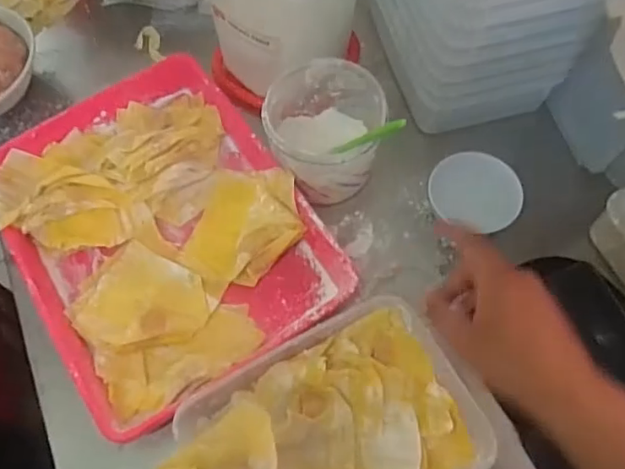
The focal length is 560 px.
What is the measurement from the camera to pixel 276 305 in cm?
57.8

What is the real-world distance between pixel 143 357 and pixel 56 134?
11.03 inches

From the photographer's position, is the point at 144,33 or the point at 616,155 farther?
the point at 144,33

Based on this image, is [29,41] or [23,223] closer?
[23,223]

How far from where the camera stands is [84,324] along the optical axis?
553mm

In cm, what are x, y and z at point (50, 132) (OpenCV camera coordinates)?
(-30.3, -11.8, 62.3)

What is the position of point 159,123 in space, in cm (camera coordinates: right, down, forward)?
(-18.2, -13.1, 65.0)

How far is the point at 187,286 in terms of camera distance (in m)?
0.582

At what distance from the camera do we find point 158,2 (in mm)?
717

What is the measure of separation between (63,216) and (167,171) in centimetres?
12.1

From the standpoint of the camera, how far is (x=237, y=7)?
572mm

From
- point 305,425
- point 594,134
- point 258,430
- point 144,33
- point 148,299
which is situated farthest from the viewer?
point 144,33

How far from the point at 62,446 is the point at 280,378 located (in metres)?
0.226

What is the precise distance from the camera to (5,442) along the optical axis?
107.1cm

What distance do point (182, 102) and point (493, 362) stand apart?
1.526ft

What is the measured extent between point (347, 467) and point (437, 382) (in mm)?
111

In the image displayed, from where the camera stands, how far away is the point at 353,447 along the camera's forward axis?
487mm

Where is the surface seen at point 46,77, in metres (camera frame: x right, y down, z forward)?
(-0.351, -0.207, 0.709)

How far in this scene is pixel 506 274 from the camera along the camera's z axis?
410 mm

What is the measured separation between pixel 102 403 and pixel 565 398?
384mm

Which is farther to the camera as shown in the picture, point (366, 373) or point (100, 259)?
point (100, 259)

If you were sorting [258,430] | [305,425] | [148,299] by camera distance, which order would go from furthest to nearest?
[148,299]
[305,425]
[258,430]

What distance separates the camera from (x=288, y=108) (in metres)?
0.634
